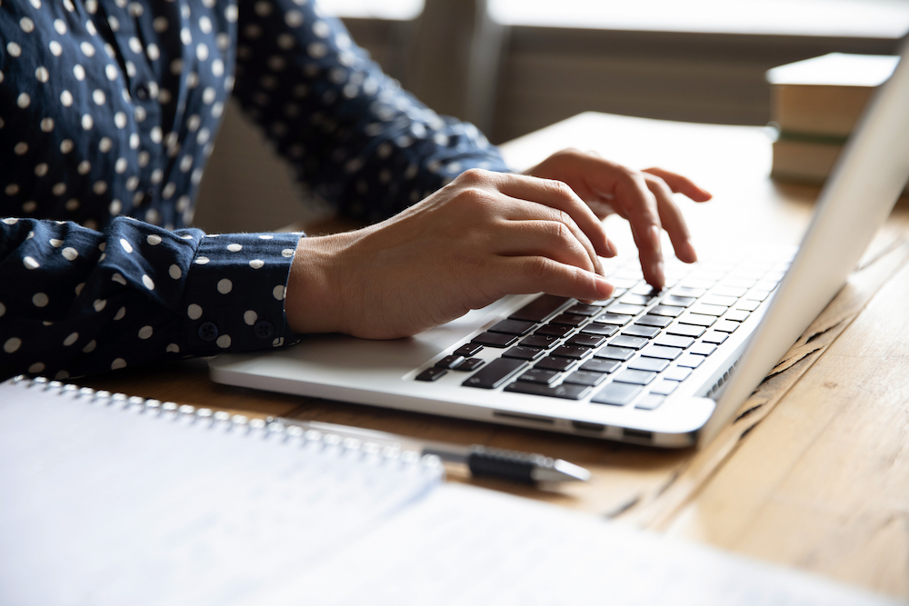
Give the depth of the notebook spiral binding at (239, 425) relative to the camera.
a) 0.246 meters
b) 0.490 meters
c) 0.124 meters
b
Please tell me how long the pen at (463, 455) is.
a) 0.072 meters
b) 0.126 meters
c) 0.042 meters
b
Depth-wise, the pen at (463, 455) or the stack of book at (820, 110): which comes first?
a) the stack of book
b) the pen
b
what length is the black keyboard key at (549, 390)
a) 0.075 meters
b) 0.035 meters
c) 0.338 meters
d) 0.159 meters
b
